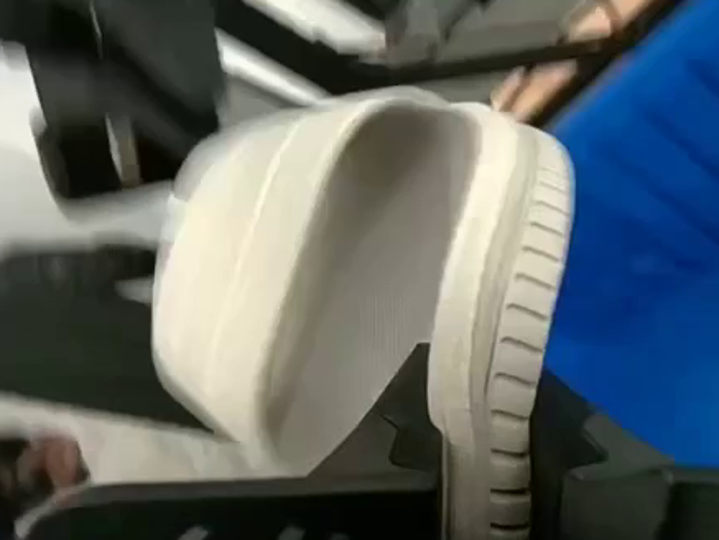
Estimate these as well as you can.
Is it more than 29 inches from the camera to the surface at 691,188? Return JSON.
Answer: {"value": false}
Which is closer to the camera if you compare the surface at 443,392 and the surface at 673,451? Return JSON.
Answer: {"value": "surface at 443,392"}
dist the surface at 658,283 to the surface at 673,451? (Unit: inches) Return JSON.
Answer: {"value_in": 5.2}
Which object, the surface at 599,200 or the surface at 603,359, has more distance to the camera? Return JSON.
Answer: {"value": "surface at 603,359"}
